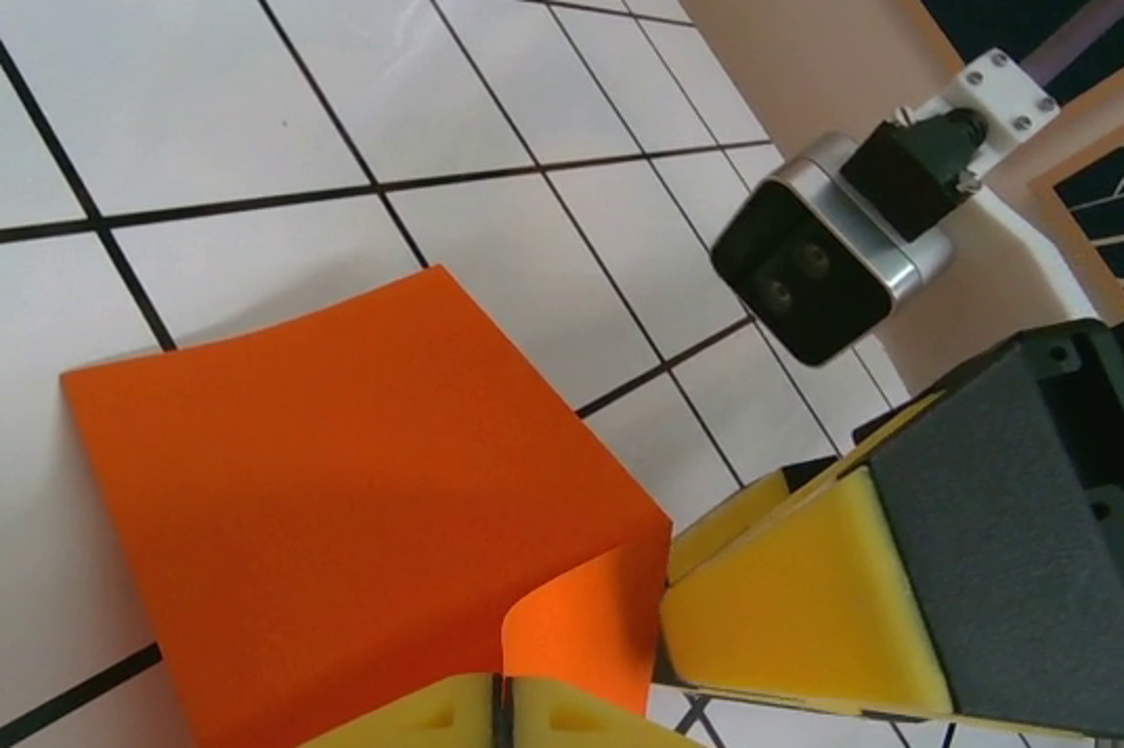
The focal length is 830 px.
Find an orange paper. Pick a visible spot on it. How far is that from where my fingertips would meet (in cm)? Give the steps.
Where the fingertips would meet: at (503, 719), depth ~ 9.4 cm
Orange paper: at (342, 485), depth ~ 18.1 cm
Ahead = object depth - fingertip depth = 18.1 - 9.4 = 8.7 cm
Right of the fingertips ~ -3.4 cm
Down from the fingertips ~ -1.9 cm
Distance = sqrt(ahead**2 + right**2 + down**2) = sqrt(8.7**2 + (-3.4)**2 + (-1.9)**2) = 9.5 cm
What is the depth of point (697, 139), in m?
0.485
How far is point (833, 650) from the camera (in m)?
0.119
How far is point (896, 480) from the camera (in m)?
0.120
